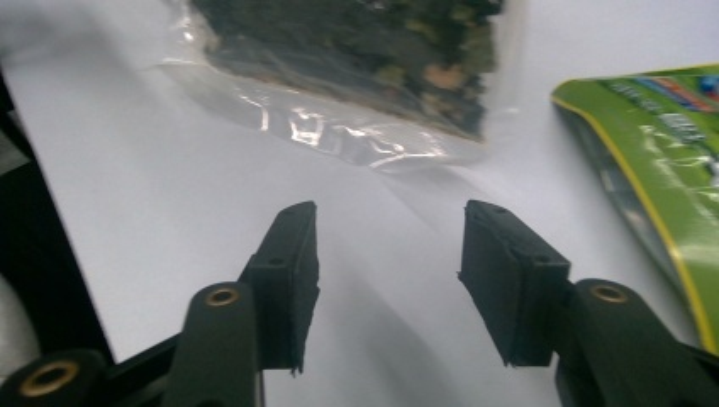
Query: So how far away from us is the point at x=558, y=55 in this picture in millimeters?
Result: 223
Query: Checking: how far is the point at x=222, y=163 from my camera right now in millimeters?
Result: 184
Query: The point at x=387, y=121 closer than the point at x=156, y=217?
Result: No
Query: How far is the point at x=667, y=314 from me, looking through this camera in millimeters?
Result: 130
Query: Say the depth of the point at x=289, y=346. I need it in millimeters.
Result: 73
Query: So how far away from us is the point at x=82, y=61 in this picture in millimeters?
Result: 245
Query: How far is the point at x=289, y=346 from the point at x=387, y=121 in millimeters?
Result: 144
